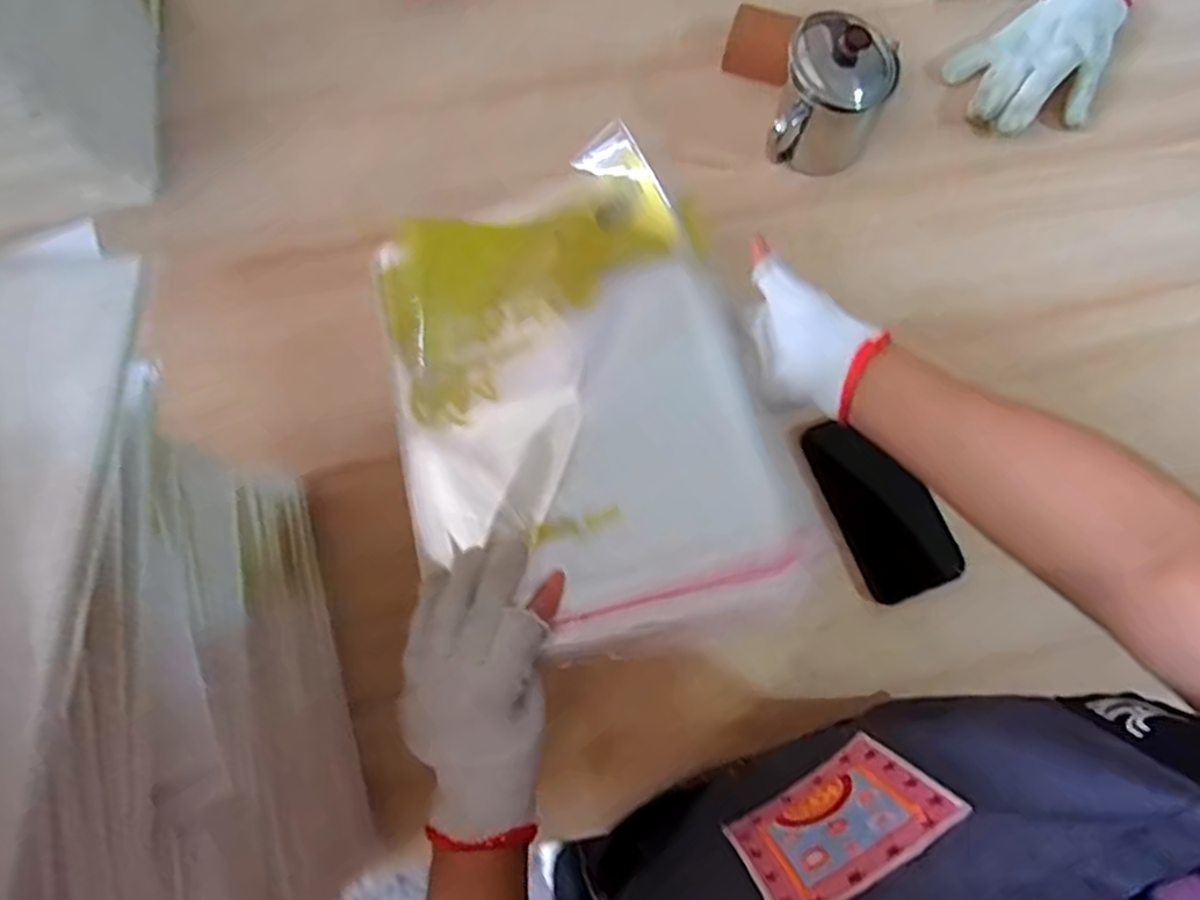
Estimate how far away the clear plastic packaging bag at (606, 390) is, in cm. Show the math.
Edges: (592, 143), (790, 605)
Real size across the line of sight ≈ 33.6 cm
Apparent size = sqrt((790 - 592)^2 + (605 - 143)^2) = 503 px
Focal length ≈ 690 px
Depth = focal length * real size / apparent size = 690 * 33.6 / 503 = 46.1 cm
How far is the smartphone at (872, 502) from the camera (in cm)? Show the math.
Edges: (829, 420), (914, 597)
Real size across the line of sight ≈ 15.8 cm
Apparent size = sqrt((914 - 829)^2 + (597 - 420)^2) = 196 px
Depth = focal length * real size / apparent size = 690 * 15.8 / 196 = 55.6 cm
